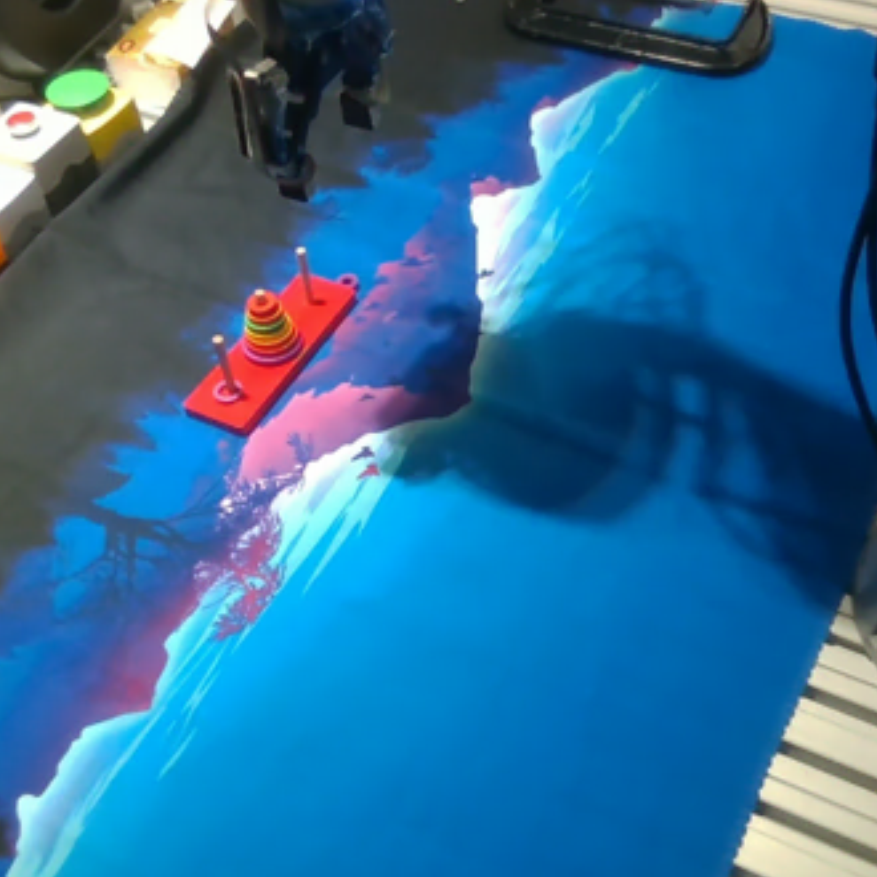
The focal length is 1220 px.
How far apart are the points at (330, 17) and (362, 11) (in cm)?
9.0
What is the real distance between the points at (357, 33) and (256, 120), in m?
0.136
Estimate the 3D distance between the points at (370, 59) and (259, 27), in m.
0.108
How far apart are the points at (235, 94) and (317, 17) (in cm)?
6.8
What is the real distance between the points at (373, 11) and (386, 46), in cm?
3.3
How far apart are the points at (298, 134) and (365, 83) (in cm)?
8.7
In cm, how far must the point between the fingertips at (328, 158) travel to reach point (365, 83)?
5.7
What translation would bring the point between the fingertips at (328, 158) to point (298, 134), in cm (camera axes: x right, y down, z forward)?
-1.0, -0.2, -6.6
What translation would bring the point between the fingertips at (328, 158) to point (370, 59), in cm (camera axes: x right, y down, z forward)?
3.1, -6.4, -1.5
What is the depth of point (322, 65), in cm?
76.6
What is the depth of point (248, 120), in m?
0.751
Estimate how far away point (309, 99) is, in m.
0.770
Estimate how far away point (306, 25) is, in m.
0.730
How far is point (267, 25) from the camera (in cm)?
73.5
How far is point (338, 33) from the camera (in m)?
0.779
